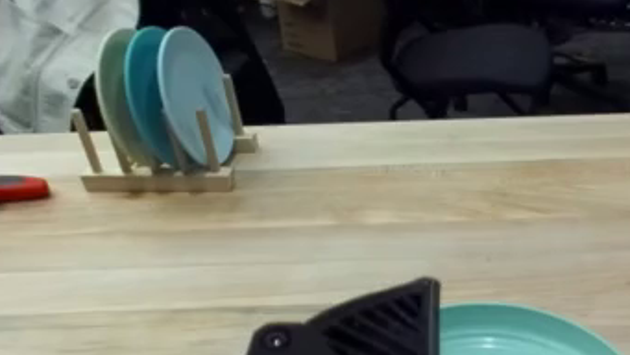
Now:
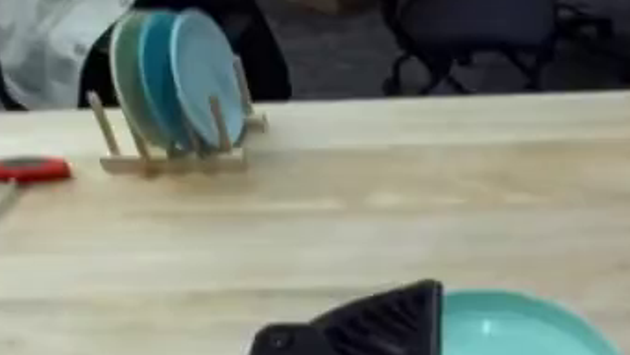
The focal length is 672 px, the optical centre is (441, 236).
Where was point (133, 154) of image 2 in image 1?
[116, 172]
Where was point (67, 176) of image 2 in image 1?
[46, 195]
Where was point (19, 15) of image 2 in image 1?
[14, 51]
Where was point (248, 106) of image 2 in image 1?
[238, 127]
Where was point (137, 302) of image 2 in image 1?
[111, 320]
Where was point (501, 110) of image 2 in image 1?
[500, 130]
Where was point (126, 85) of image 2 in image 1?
[110, 97]
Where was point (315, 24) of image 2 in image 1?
[313, 72]
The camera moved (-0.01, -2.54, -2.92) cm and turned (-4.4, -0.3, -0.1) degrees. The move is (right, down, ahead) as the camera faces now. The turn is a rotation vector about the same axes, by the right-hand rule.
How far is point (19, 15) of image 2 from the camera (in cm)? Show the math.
In image 1: (14, 51)
Lens distortion: small
Corrected for the turn = (14, 51) rotated by (4.4, 0.3, 0.1) degrees = (9, -6)
Disparity in y = -6 - 15 = -21 px
Pixels from centre = -6 - 236 = -242 px
Depth = (focal length * move down - pixels from centre * move ahead) / disparity = (672 * (-2.54) - (-242) * (-2.92)) / (-21) = (-1706.88 - 706.64) / (-21) = -2413.52 / (-21) = 114.9 cm
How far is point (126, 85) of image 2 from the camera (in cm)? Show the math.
In image 1: (110, 97)
Lens distortion: small
Corrected for the turn = (110, 97) rotated by (4.4, 0.3, 0.1) degrees = (108, 42)
Disparity in y = 42 - 85 = -43 px
Pixels from centre = 42 - 236 = -194 px
Depth = (focal length * move down - pixels from centre * move ahead) / disparity = (672 * (-2.54) - (-194) * (-2.92)) / (-43) = (-1706.88 - 566.48) / (-43) = -2273.36 / (-43) = 52.9 cm
